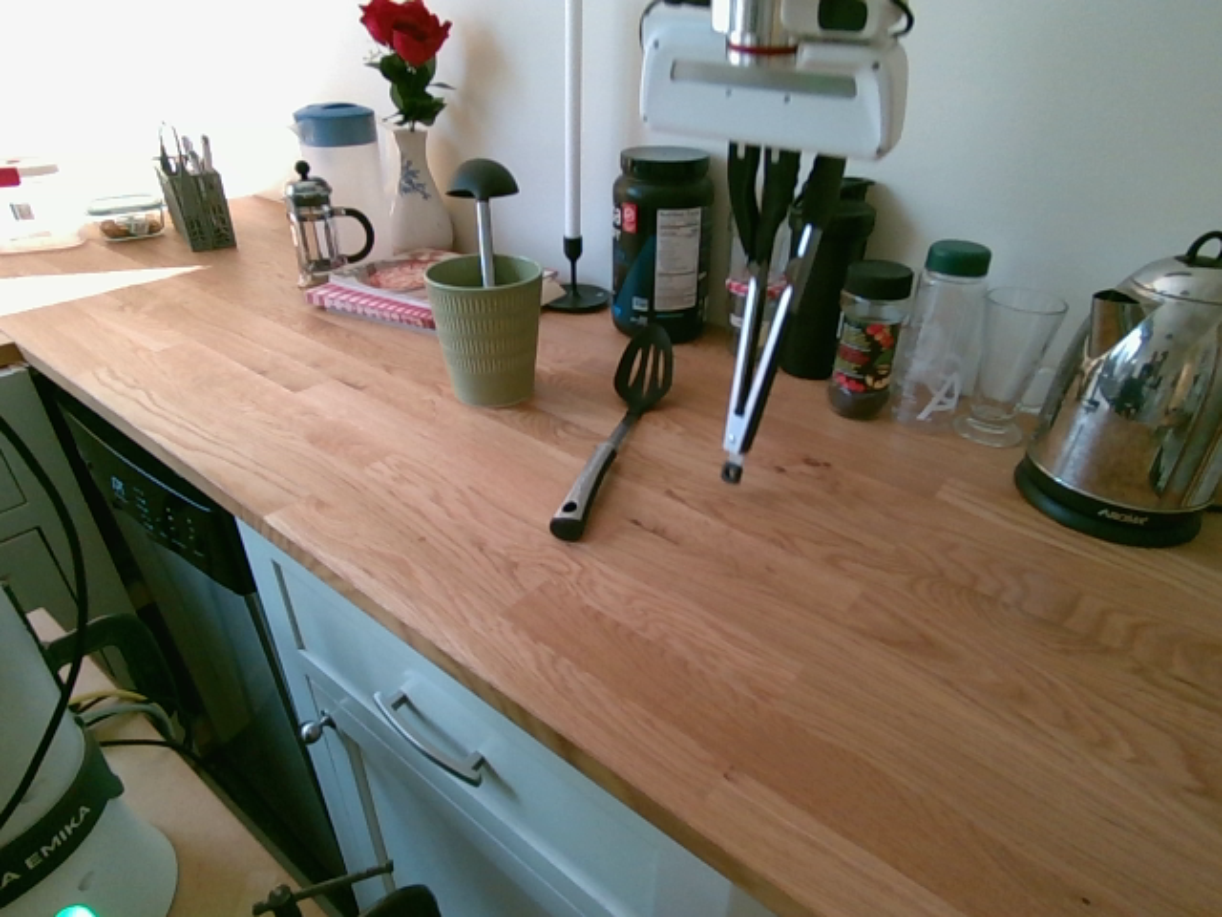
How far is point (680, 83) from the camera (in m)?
0.574
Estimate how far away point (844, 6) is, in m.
0.473
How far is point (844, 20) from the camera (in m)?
0.477
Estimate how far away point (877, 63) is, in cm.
48.8
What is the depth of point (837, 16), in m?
0.478
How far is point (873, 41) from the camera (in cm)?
47.6
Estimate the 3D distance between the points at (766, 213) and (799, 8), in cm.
15.0
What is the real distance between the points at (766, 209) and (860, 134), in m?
0.094
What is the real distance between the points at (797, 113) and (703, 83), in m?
0.077
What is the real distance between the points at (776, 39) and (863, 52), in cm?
5.7
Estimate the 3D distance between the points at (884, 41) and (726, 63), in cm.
11.4
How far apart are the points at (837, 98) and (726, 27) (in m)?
0.090
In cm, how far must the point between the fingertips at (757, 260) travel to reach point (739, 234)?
3.1
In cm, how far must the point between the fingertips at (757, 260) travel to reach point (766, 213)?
4.9
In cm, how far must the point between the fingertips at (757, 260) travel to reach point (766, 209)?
5.2
